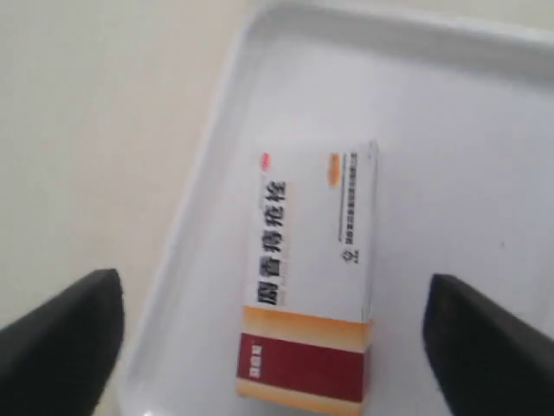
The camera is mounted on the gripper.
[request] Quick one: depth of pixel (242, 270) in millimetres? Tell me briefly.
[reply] The depth at pixel (242, 270) is 248 millimetres.
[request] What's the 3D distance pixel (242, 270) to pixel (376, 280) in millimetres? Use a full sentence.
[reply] The direct distance between pixel (242, 270) and pixel (376, 280) works out to 76 millimetres.
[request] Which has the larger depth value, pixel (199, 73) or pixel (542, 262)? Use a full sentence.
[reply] Out of pixel (199, 73) and pixel (542, 262), the one further from the camera is pixel (199, 73).
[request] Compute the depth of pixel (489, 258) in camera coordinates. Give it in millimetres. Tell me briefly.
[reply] Pixel (489, 258) has a depth from the camera of 207 millimetres.
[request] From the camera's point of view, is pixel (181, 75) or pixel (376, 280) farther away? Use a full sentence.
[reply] Given pixel (376, 280) and pixel (181, 75), the farther one from the lens is pixel (181, 75).
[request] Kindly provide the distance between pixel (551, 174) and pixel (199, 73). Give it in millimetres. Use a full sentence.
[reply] The direct distance between pixel (551, 174) and pixel (199, 73) works out to 207 millimetres.
